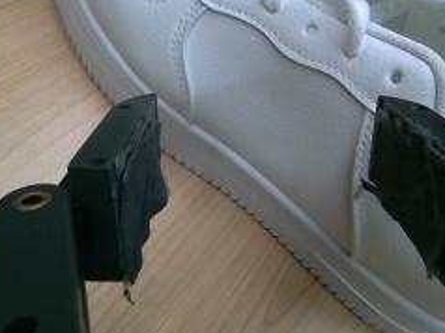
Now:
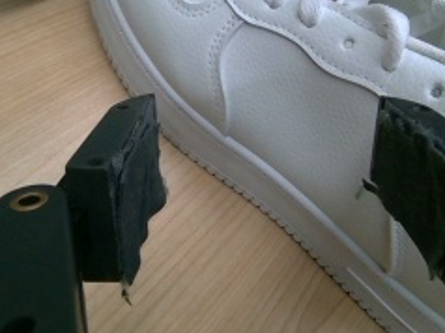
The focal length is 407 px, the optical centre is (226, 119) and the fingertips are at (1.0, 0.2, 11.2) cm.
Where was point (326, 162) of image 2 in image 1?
[292, 149]
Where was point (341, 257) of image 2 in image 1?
[309, 243]
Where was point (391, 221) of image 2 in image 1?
[354, 207]
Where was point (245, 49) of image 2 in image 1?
[209, 36]
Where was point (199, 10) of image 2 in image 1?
out of view
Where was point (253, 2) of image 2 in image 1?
out of view
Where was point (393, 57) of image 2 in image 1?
[354, 43]
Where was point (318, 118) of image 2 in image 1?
[283, 106]
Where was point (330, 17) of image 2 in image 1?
[292, 3]
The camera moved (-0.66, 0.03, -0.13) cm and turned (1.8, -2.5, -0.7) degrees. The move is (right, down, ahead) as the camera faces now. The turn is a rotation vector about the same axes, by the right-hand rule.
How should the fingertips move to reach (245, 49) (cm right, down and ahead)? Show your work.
Same point in image 1: (209, 36)
Lens distortion: small
With the camera's turn undone = (209, 36) rotated by (-1.8, 2.5, 0.7) degrees = (228, 49)
Disparity in x = 228 − 245 = -17 px
Pixels from centre = 228 − 226 = 2 px
Depth = (focal length × move right − pixels from centre × move ahead) ÷ disparity = (407 × (-0.66) − 2 × (-0.13)) ÷ (-17) = (-268.62 − (-0.26)) ÷ (-17) = -268.36 ÷ (-17) = 15.8 cm
Right of the camera = (x − centre x) × depth ÷ focal length = (245 − 226) × 15.8 ÷ 407 = 0.7 cm
Down from the camera = (y − centre y) × depth ÷ focal length = (49 − 119) × 15.8 ÷ 407 = -2.7 cm
From the fingertips = (right, down, depth) − fingertips = (0.7, -2.7, 15.8) − (1.0, 0.2, 11.2) = (-0.3, -2.9, 4.6) cm
Between the fingers? no
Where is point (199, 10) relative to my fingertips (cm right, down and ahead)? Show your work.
Same point in image 1: out of view, so can't triangulate
Depth ≈ 16.1 cm
Right of the camera = (x − centre x) × depth ÷ focal length = (199 − 226) × 16.1 ÷ 407 = -1.1 cm
Down from the camera = (y − centre y) × depth ÷ focal length = (10 − 119) × 16.1 ÷ 407 = -4.3 cm
From the fingertips = (right, down, depth) − fingertips = (-1.1, -4.3, 16.1) − (1.0, 0.2, 11.2) = (-2.1, -4.5, 4.9) cm
Between the fingers? no
